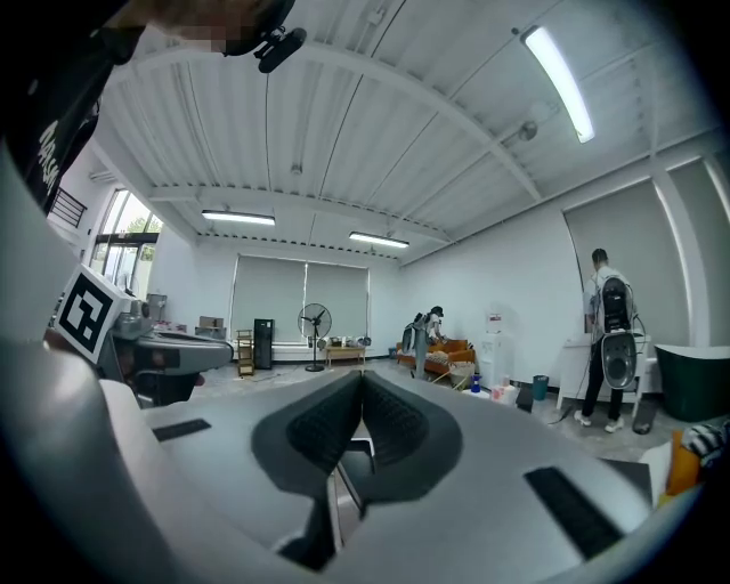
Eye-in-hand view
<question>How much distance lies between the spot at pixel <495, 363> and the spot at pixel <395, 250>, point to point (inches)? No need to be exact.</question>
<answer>Roughly 132 in</answer>
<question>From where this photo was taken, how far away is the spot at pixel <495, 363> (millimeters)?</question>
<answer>Roughly 2044 mm</answer>
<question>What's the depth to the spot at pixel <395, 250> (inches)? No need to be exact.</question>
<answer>Roughly 174 in</answer>
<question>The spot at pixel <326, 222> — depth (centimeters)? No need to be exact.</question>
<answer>Roughly 306 cm</answer>
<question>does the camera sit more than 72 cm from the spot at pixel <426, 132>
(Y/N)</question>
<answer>Y</answer>
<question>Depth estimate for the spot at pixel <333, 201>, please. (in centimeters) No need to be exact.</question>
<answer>Roughly 240 cm</answer>
